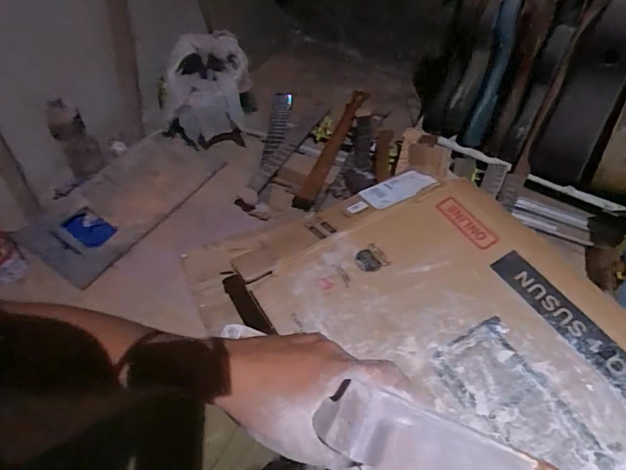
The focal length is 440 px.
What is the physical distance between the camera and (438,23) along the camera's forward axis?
1574 millimetres

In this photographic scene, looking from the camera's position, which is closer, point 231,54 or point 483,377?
point 483,377

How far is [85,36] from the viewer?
1250 mm

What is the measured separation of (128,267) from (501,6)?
4.401 ft

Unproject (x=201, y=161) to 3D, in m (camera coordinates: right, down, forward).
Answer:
(-0.368, -0.243, 1.448)

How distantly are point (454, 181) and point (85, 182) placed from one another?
111.5 cm

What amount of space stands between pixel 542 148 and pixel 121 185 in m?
1.341

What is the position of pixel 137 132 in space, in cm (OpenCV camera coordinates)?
(-60.2, -35.2, 150.2)

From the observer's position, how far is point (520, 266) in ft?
2.641

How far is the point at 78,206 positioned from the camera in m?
1.313

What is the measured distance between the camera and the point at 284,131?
1.558 metres

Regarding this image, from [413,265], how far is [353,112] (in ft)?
2.653

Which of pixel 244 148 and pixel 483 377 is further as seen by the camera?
pixel 244 148

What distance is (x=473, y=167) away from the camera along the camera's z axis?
4.875ft

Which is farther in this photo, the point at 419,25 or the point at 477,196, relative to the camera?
the point at 419,25

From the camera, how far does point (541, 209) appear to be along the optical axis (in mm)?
1451

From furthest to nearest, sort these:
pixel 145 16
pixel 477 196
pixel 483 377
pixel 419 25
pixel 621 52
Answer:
pixel 419 25, pixel 145 16, pixel 621 52, pixel 477 196, pixel 483 377

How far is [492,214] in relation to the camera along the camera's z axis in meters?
0.874

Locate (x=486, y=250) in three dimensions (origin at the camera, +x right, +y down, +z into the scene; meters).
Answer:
(0.330, 0.029, 0.832)

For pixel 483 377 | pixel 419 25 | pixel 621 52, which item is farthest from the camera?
pixel 419 25

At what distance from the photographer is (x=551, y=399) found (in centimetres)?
67.6

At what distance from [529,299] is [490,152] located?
821mm

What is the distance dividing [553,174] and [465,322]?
0.891 metres
